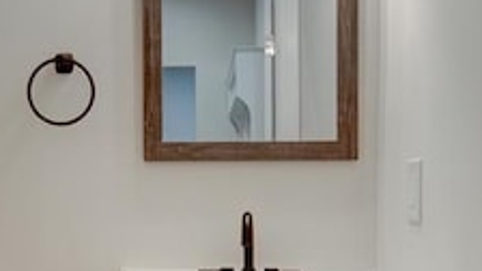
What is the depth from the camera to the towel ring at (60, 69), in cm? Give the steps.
Edge pixels: (60, 52), (60, 128)
True size across the view ≈ 21.0 cm
Size in pixels = 128 − 52 = 76 px
Focal length ≈ 670 px
Distance from the camera = focal length × true size ÷ size in pixels = 670 × 21.0 ÷ 76 = 185.1 cm
